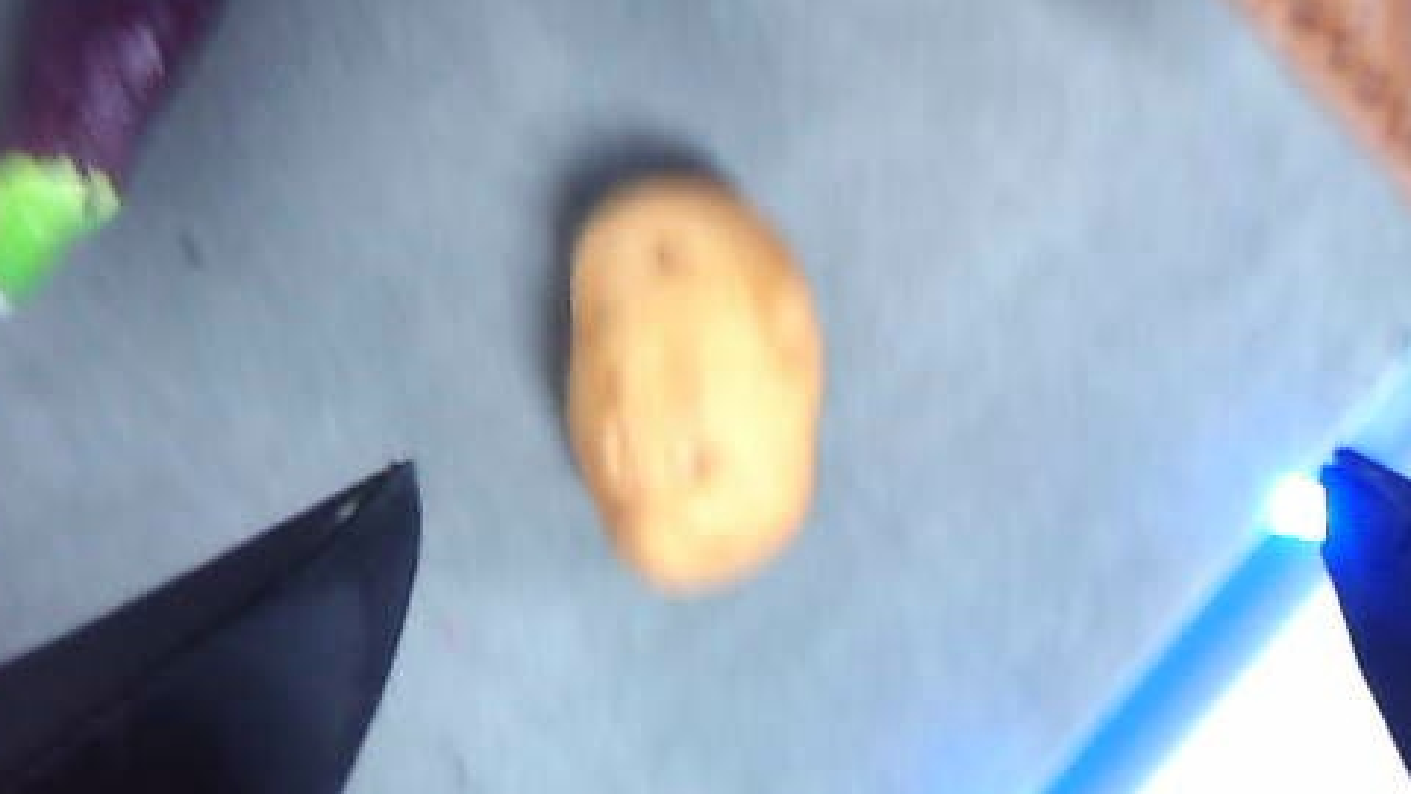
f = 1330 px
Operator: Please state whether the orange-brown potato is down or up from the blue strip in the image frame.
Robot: up
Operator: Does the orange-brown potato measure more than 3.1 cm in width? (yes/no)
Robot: Yes.
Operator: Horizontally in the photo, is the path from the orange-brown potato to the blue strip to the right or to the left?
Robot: right
